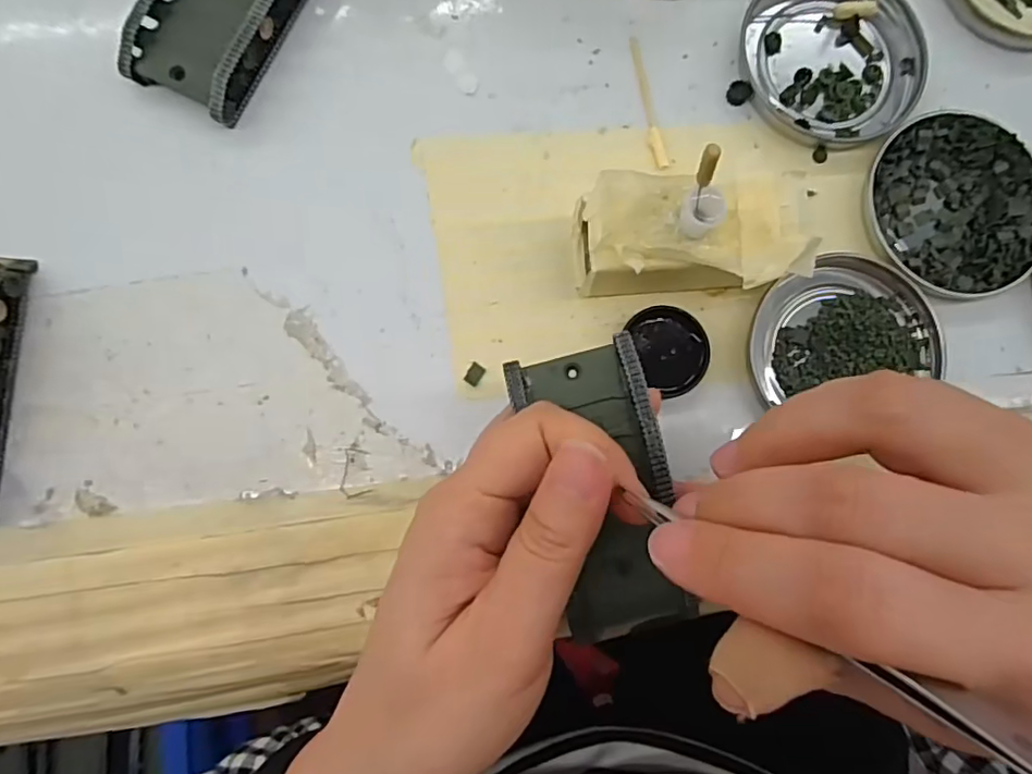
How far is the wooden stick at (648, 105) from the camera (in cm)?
26.0
